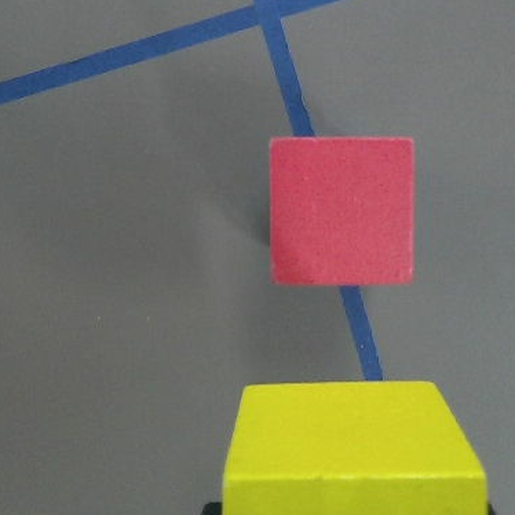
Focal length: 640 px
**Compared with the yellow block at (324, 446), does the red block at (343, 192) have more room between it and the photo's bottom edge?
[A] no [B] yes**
B

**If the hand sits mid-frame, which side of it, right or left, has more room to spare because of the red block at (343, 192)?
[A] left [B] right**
A

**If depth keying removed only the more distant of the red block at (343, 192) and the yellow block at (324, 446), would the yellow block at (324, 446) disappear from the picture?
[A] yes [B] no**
B

